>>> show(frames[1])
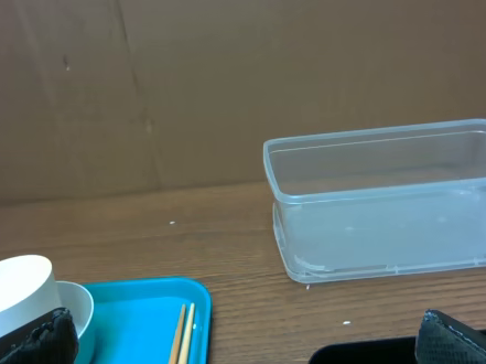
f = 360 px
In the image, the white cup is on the left.
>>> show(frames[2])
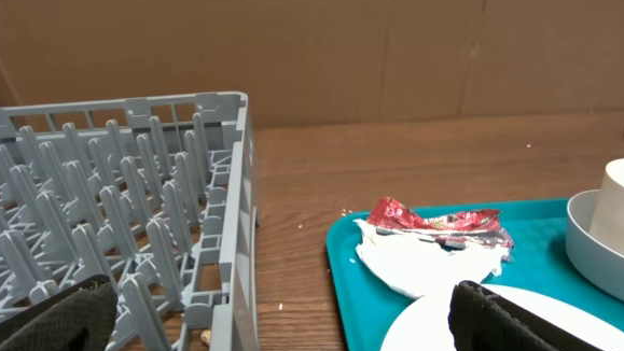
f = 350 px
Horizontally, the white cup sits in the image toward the right.
